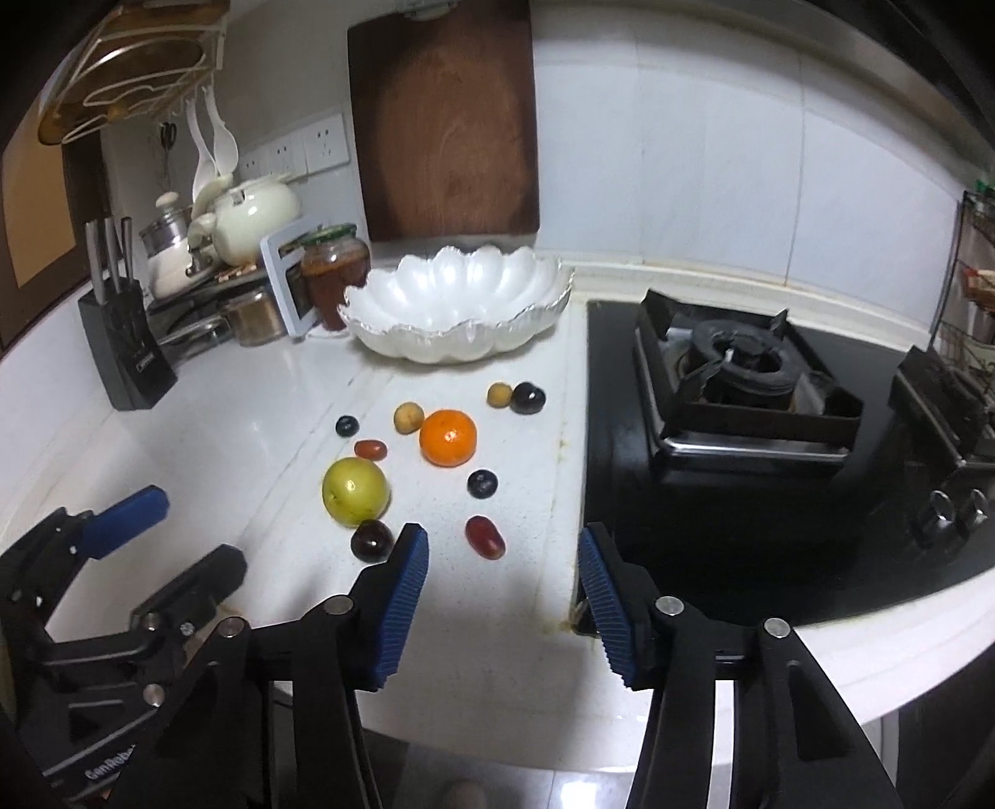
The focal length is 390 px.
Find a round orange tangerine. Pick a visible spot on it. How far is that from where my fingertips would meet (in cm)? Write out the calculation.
Where the fingertips would meet: pixel (505, 534), depth ≈ 12.9 cm
Round orange tangerine: pixel (447, 439), depth ≈ 28.2 cm
Forward = object depth - fingertip depth = 28.2 - 12.9 = 15.3 cm
Right of the fingertips ≈ -4.2 cm
Down from the fingertips ≈ -2.8 cm
Distance = sqrt(forward^2 + right^2 + down^2) = sqrt(15.3^2 + (-4.2)^2 + (-2.8)^2) = 16.1 cm
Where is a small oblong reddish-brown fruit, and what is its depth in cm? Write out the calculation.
Location: (485, 537)
Edge pixels: (470, 517), (498, 558)
Size in the image = sqrt((498 - 470)^2 + (558 - 517)^2) = 50 px
Physical size ≈ 3.2 cm
Distance = focal length * physical size / size in the image = 390 * 3.2 / 50 = 25.0 cm
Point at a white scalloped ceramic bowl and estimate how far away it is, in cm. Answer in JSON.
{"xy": [451, 307], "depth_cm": 51.0}
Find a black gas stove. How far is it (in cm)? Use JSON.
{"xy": [775, 467], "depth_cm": 25.9}
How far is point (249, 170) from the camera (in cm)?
47.4
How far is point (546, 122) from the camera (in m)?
0.400
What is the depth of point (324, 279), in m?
0.449
